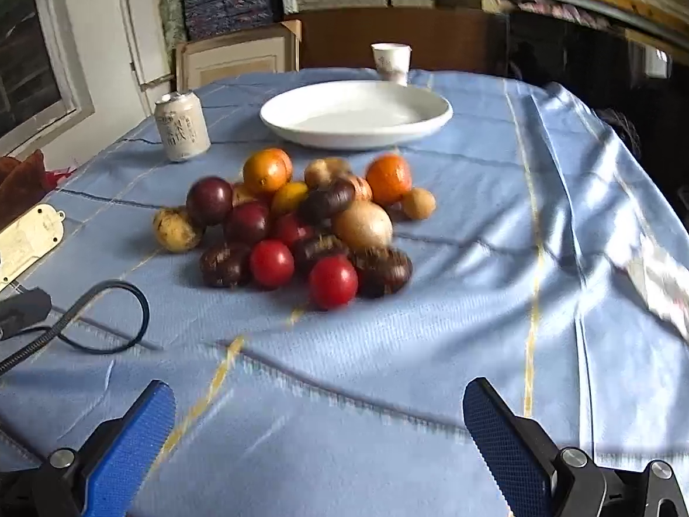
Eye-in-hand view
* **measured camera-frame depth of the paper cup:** 56 cm
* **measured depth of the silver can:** 40 cm
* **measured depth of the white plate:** 50 cm
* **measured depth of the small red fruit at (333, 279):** 21 cm
